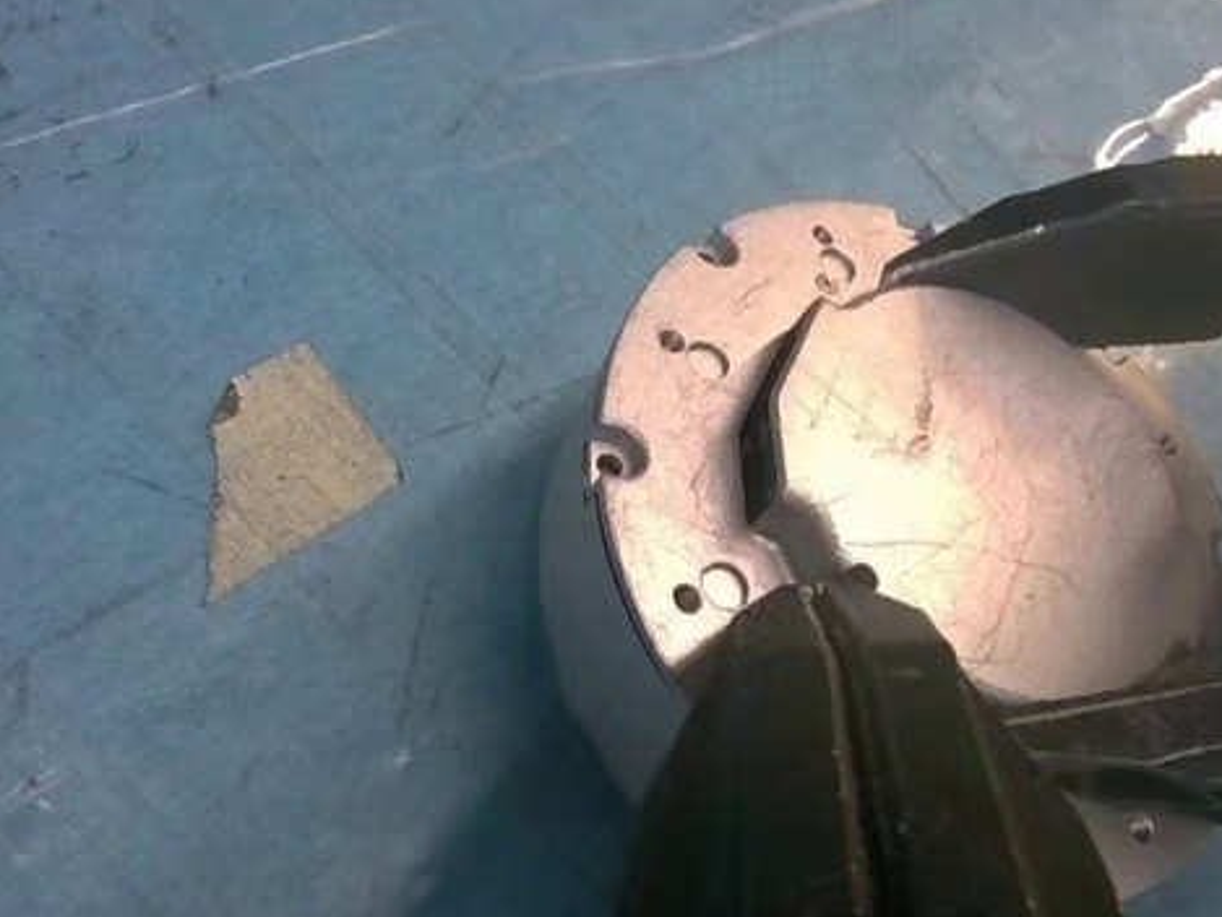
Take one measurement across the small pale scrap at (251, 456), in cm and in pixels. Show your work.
Actual size: about 2.1 cm
Edge pixels: (219, 408), (309, 542)
Size in pixels = sqrt((309 - 219)^2 + (542 - 408)^2) = 161 px
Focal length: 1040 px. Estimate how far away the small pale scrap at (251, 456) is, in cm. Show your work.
Depth = focal length * actual size / size in pixels = 1040 * 2.1 / 161 = 13.6 cm
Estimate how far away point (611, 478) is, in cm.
11.0
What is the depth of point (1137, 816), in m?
0.112
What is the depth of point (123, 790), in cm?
10.8
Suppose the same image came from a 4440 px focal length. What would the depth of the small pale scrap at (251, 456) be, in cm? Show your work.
Depth = focal length * actual size / size in pixels = 4440 * 2.1 / 161 = 57.9 cm
